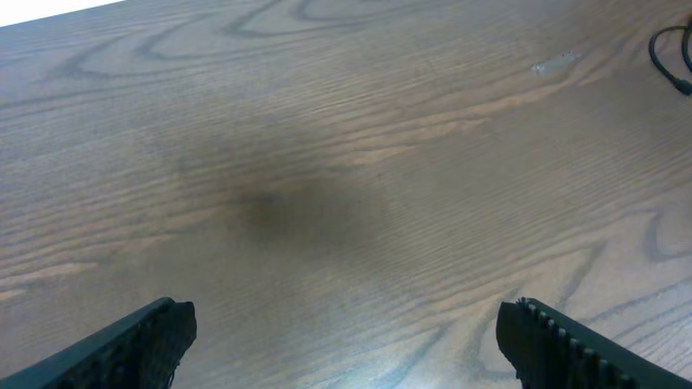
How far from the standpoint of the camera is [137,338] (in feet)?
0.235

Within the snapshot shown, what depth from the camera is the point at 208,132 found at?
1.286 ft

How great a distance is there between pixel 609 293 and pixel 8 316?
0.561 metres

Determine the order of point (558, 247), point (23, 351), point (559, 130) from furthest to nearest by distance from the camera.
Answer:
point (559, 130), point (558, 247), point (23, 351)

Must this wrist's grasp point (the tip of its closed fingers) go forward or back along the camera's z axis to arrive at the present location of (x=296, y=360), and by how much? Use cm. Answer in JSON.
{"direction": "forward", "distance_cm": 21.1}

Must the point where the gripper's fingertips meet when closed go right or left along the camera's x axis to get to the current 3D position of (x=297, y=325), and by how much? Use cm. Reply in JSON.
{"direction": "left", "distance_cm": 4.5}

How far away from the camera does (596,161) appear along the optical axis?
16.29 inches

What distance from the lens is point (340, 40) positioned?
0.462 m

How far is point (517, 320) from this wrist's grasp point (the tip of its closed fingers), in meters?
0.044

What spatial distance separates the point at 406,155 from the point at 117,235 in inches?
12.10

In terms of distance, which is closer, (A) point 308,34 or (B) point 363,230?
(B) point 363,230

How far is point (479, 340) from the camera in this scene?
32.4 cm

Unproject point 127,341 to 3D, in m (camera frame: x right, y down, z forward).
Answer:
(-0.044, 0.029, 0.069)

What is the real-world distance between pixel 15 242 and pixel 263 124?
0.261 metres

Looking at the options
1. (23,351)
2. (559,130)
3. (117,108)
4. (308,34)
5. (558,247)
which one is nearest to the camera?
(23,351)

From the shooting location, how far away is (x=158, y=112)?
398 mm

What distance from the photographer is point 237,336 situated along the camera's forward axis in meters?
0.310

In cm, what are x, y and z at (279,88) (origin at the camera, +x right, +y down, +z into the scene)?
(-8.4, -12.9, 42.3)

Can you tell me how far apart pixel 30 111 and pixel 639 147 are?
2.336 feet

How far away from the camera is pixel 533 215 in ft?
1.245

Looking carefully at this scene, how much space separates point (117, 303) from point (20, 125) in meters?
0.237

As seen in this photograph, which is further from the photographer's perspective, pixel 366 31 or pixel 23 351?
pixel 366 31

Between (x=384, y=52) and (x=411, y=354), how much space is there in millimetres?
361

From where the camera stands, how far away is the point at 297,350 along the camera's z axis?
1.016 ft

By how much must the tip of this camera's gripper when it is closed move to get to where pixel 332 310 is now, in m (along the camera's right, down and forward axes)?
(-0.014, 0.073, 0.230)

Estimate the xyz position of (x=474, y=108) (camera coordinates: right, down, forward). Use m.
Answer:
(0.155, -0.107, 0.433)

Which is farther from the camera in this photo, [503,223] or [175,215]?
[503,223]
